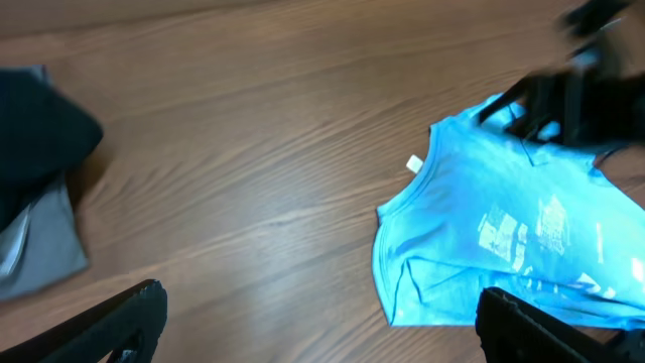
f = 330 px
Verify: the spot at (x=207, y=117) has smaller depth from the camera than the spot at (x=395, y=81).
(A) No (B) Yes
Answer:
B
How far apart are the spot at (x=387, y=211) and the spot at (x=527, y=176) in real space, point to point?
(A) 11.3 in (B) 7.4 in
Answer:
A
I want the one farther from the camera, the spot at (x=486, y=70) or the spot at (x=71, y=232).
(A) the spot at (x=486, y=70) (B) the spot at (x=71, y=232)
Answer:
A
